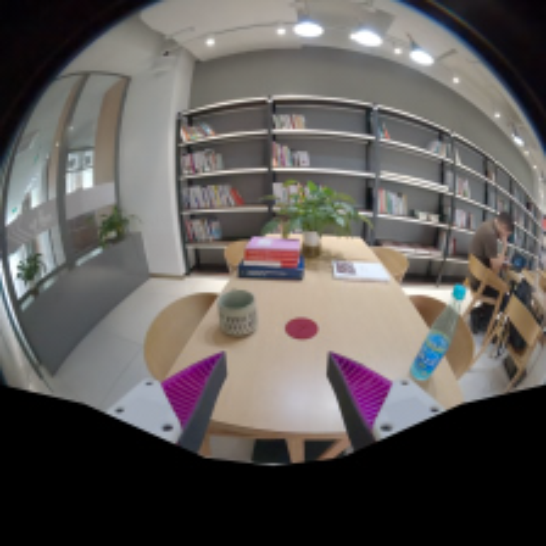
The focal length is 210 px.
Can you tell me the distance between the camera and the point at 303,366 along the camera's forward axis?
43.3 centimetres

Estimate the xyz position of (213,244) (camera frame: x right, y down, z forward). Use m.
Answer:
(-0.700, -0.316, 2.387)

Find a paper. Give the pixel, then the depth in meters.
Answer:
(359,269), 0.860 meters

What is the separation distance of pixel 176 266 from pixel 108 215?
3.963 feet

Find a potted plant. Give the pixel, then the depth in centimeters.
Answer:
[318, 213], 84.3 centimeters

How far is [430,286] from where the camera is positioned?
87.39 inches

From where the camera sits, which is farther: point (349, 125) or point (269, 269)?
point (349, 125)

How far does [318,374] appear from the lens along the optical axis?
41.2 centimetres

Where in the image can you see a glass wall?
[74, 196]

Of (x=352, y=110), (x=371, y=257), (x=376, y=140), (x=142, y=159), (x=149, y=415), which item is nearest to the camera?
(x=149, y=415)

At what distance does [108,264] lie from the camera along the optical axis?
5.732ft

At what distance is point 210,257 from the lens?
9.214 feet

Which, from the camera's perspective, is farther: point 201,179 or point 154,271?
point 154,271

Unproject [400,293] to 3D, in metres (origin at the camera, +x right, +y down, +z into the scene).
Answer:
(0.477, 0.080, 0.696)

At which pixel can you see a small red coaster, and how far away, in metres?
[303,327], 0.556 metres

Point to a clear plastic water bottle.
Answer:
(437, 344)

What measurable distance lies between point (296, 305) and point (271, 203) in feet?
5.67

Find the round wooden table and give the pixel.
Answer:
[281,366]

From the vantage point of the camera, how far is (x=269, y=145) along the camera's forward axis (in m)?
1.84

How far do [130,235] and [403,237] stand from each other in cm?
340.5

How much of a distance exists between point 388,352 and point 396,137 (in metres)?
2.49

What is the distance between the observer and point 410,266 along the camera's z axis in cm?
244.1

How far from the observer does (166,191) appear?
2076 millimetres
